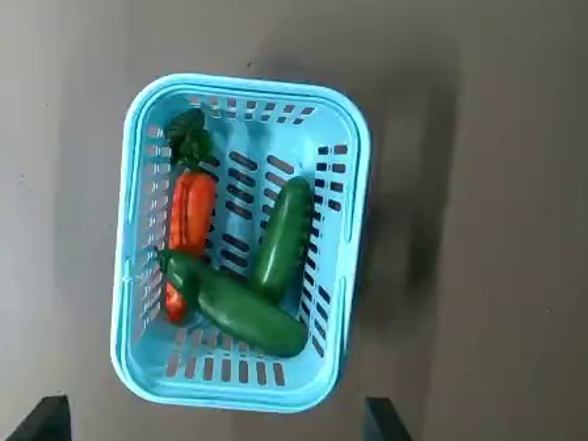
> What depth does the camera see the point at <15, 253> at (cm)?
54.0 cm, roughly.
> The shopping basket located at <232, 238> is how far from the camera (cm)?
That's 56.4 cm.
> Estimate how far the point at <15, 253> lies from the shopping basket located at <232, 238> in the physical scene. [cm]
24.4 cm or so.
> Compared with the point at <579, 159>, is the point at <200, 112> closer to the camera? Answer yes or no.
yes
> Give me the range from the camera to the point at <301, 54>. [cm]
About 55.0 cm from the camera.
